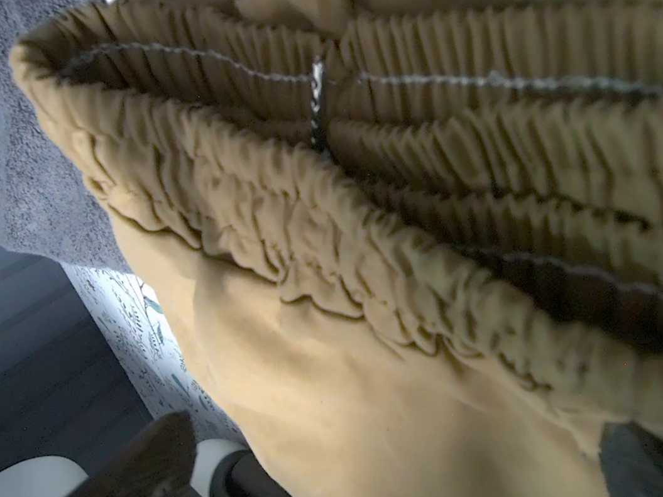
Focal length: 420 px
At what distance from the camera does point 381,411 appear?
16.8 centimetres
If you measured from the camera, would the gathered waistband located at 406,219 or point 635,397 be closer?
point 635,397
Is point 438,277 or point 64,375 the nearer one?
point 438,277
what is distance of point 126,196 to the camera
12.3 centimetres
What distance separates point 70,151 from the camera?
12.0 centimetres
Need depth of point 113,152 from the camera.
11.1 centimetres
